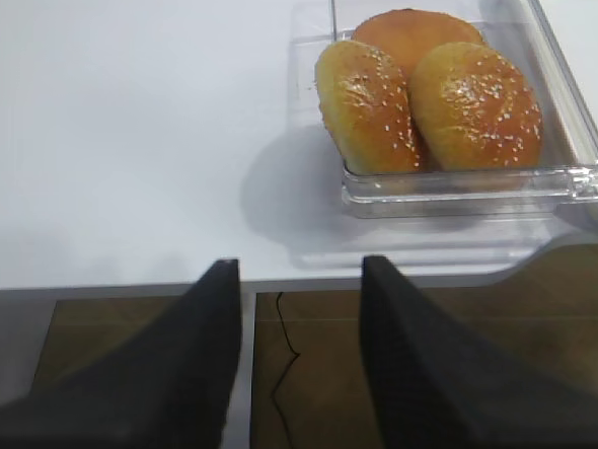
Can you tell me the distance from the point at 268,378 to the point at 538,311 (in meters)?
0.610

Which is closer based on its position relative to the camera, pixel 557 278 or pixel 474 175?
pixel 474 175

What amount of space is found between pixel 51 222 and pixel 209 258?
110 millimetres

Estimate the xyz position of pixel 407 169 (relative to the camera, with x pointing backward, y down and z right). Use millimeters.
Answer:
(-265, -29, 58)

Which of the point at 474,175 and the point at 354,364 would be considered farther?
the point at 354,364

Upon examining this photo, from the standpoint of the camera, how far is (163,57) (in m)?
0.394

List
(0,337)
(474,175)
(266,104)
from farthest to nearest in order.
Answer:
(0,337), (266,104), (474,175)

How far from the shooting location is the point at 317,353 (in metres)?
1.120

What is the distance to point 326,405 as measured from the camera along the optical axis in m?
1.061

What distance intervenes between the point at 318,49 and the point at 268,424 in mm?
866

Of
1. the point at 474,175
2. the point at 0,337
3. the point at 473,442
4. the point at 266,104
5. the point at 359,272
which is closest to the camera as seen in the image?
the point at 473,442

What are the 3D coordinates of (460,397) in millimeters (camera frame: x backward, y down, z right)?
(-62, 21, 20)

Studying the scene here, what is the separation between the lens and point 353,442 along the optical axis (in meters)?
1.019

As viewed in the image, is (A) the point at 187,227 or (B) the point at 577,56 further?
(B) the point at 577,56

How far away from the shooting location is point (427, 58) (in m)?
0.280

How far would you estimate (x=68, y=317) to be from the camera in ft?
4.000

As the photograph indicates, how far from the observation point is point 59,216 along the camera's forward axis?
0.320m

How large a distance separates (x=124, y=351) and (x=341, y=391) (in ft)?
3.463

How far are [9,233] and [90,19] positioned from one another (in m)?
0.217

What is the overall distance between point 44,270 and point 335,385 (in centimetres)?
87.2

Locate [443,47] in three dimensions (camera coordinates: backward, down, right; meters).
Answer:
(-0.284, -0.102, 0.083)

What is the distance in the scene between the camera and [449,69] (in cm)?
26.7

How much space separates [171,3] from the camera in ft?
1.418
